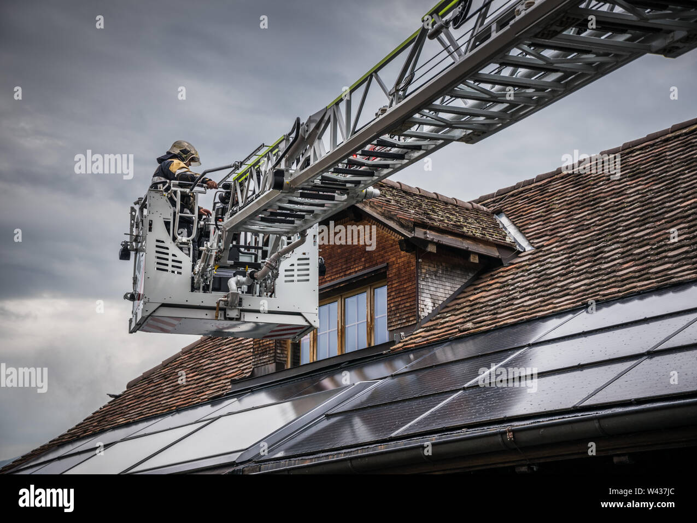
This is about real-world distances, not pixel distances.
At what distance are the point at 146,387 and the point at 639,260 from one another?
490 inches

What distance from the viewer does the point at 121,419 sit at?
17958 mm

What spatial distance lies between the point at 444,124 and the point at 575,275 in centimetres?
335

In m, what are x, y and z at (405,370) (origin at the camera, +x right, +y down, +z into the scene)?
(0.75, 1.43, 11.36)

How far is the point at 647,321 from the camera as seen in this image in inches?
351

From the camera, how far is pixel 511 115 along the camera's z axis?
9.30 meters

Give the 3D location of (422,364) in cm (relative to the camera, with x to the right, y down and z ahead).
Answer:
(96, 134, 1121)

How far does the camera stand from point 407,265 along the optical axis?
13.6 meters

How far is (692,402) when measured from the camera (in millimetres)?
6435

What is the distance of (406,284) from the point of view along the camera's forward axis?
13447 millimetres

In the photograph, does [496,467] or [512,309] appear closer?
[496,467]

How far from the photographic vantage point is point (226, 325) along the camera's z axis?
45.9ft

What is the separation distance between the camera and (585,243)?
1240 centimetres

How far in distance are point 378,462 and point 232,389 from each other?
7.66 metres

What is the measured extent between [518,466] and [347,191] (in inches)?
193

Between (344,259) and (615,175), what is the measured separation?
4.70 metres

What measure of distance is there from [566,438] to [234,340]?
12.1m

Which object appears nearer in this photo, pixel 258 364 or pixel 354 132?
pixel 354 132

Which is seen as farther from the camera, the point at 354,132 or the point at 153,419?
the point at 153,419

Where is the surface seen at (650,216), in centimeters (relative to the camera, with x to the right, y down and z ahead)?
(414, -62, 1185)

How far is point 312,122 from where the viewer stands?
36.1 feet
